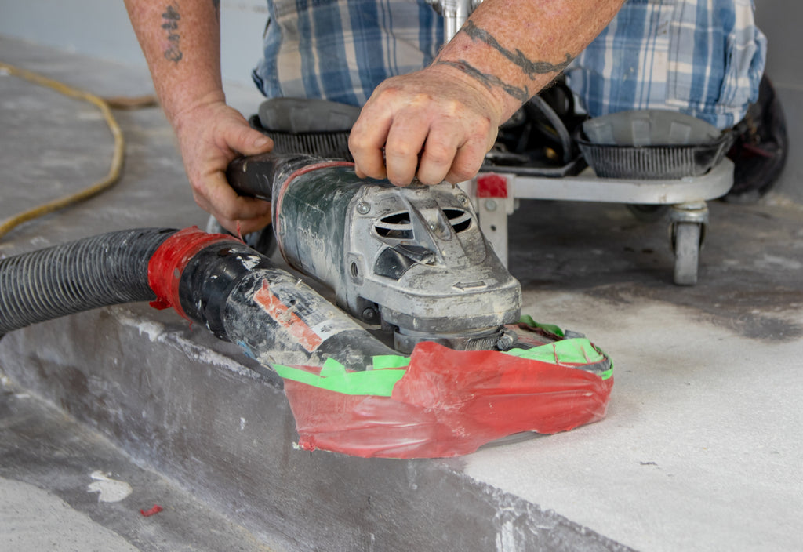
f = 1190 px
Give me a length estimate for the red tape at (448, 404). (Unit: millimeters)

It comes to about 204 mm.

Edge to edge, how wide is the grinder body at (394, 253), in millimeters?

Looks like 109 mm.

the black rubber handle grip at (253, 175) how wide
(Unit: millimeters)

42 mm wide.

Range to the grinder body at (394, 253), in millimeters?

811 mm from the camera.

